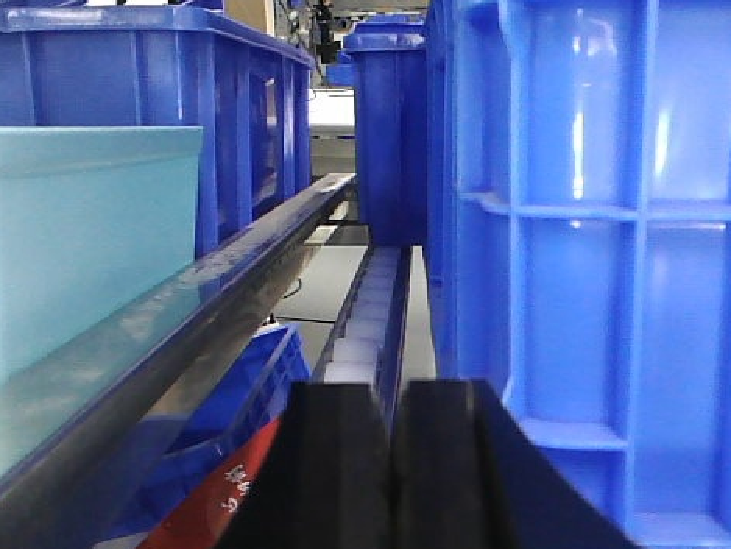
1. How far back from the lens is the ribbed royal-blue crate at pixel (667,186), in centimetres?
19.3 centimetres from the camera.
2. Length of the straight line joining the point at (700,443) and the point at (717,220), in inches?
I'd say 2.5 inches.
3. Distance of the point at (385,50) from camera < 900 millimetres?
Yes
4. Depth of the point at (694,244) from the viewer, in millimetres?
That's 197 millimetres.
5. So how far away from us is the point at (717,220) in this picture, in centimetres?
Estimated at 19.1 centimetres.
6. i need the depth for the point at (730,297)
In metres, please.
It's 0.200 metres away.
